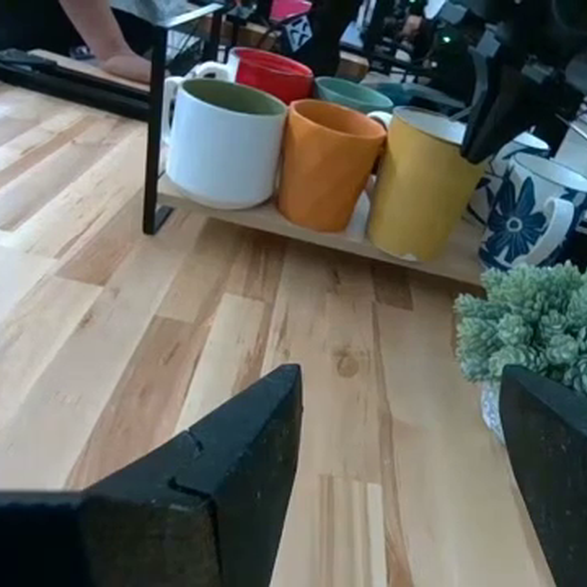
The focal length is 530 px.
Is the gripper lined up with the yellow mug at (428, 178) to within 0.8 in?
no
